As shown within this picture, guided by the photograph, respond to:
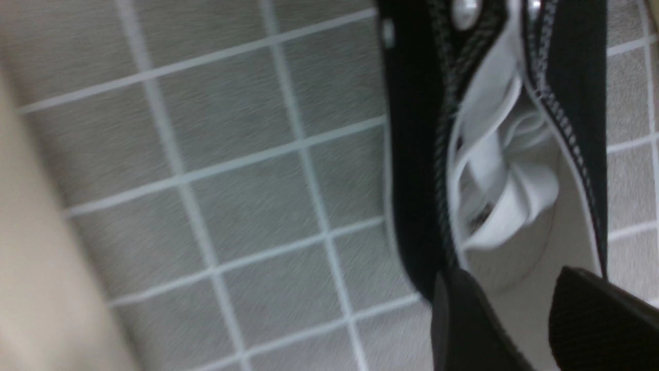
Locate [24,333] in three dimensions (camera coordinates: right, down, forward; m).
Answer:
(-0.117, 0.054, 0.177)

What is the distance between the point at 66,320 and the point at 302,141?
0.377 feet

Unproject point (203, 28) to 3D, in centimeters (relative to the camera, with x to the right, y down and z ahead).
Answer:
(-5.0, -6.3, 17.9)

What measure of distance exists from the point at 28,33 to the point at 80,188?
0.197 feet

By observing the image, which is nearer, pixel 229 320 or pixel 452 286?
pixel 452 286

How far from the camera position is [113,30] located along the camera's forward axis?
176mm

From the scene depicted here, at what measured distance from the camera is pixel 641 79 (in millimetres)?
202

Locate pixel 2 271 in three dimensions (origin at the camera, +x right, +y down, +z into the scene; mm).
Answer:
(-118, 29, 167)

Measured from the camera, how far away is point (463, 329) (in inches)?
3.53

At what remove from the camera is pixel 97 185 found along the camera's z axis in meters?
0.186

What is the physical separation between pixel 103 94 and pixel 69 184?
3.8cm

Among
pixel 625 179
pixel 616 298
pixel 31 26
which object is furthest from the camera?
pixel 625 179

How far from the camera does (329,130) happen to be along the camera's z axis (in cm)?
19.3

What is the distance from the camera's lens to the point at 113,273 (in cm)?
19.4

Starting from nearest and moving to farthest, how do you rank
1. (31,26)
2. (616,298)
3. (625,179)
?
1. (616,298)
2. (31,26)
3. (625,179)

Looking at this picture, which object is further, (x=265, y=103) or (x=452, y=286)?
(x=265, y=103)

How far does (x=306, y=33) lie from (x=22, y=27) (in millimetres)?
104

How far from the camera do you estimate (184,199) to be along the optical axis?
0.631ft

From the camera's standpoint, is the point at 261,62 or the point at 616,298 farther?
the point at 261,62

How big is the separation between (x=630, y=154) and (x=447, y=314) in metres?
0.162

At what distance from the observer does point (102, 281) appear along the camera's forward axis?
0.195 metres

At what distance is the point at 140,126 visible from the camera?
184 millimetres

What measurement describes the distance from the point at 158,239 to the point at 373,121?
102mm
